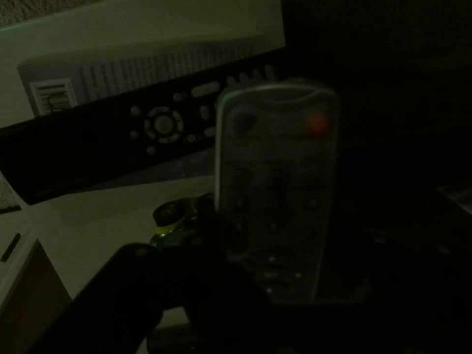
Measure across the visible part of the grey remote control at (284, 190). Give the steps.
Actual size ≈ 4.7 cm
Opposite edges: (216, 189), (332, 192)
Size in the image = √((332 − 216)² + (192 − 189)²) = 116 px
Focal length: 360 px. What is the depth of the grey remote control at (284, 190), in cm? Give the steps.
Distance from the camera = focal length × actual size ÷ size in the image = 360 × 4.7 ÷ 116 = 14.6 cm
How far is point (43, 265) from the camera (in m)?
0.858
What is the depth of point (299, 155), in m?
0.143
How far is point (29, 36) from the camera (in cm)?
25.2
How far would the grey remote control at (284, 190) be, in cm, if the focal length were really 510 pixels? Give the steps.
Distance from the camera = focal length × actual size ÷ size in the image = 510 × 4.7 ÷ 116 = 20.7 cm
